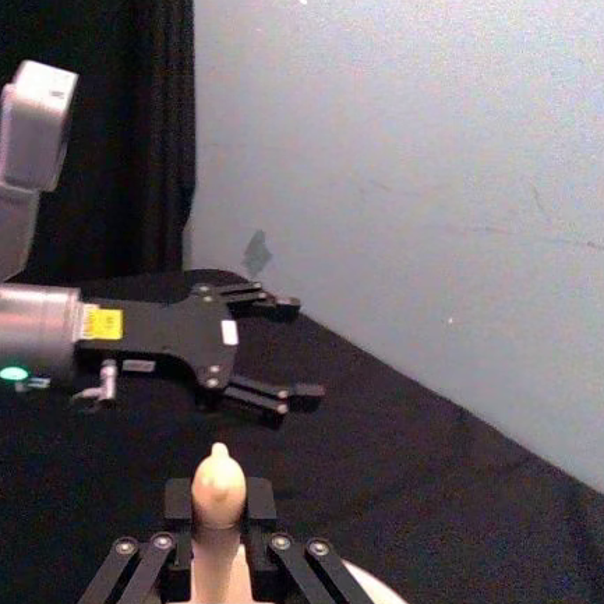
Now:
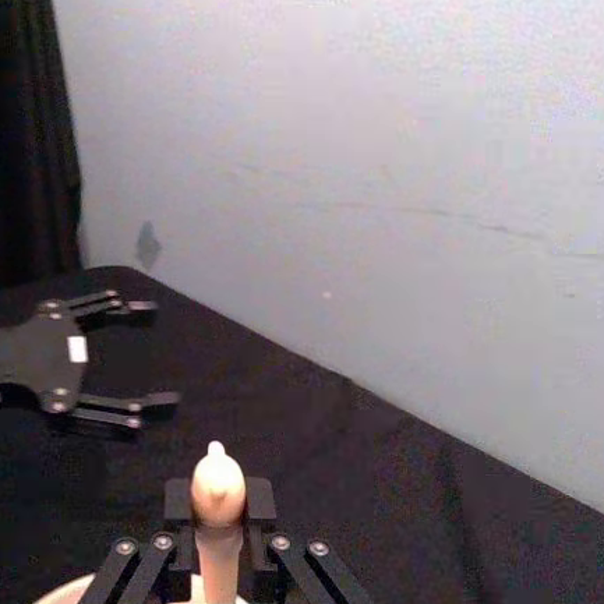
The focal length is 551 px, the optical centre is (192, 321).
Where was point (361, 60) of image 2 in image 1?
[525, 87]
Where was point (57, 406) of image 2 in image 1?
[212, 382]
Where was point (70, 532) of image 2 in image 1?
hidden
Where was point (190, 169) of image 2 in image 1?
[315, 183]
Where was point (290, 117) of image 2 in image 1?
[435, 139]
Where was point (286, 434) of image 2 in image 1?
[398, 451]
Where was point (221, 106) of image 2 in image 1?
[359, 124]
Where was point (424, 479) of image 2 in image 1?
[548, 517]
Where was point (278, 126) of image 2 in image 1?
[420, 147]
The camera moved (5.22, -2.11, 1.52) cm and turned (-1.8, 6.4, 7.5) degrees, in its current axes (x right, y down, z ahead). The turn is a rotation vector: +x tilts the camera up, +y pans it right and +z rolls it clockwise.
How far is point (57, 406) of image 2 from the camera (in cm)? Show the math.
Match in image 1: (212, 382)
Lens distortion: small
Without the rotation = (212, 382) rotated by (1.8, -6.4, -7.5) degrees = (157, 366)
Disparity in x = 157 − 57 = 100 px
Pixels from centre = 157 − 192 = -35 px
Depth = (focal length × move right − pixels from centre × move ahead) ÷ disparity = (551 × 5.22 − (-35) × 1.52) ÷ 100 = (2876.22 − (-53.2)) ÷ 100 = 2929.42 ÷ 100 = 29.3 cm
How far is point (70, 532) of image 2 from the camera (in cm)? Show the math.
Match in image 1: hidden, so can't triangulate
Depth ≈ 37.0 cm
